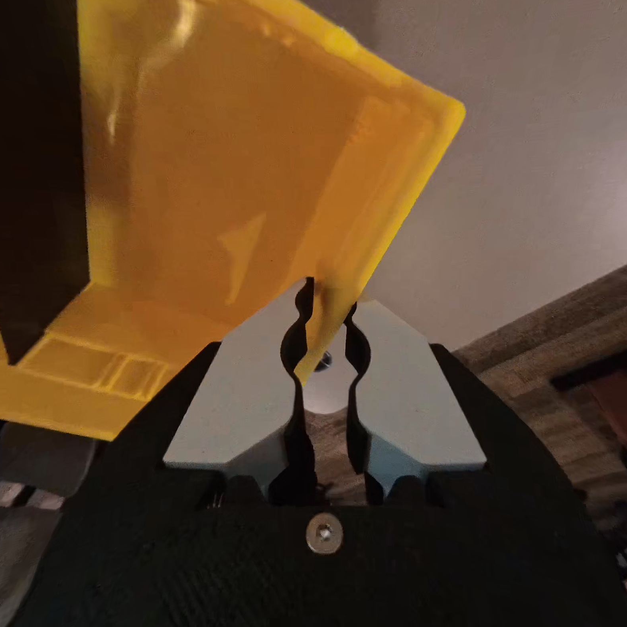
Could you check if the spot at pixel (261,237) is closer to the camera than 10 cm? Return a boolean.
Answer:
false
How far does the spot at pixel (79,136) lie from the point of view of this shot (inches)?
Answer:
6.3 in
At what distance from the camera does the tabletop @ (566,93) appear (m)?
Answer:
0.154 m
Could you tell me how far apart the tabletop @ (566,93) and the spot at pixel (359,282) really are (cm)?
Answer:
15.4 cm
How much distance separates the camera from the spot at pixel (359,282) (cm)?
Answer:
11.2 cm
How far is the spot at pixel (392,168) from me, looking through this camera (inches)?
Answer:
4.2 in
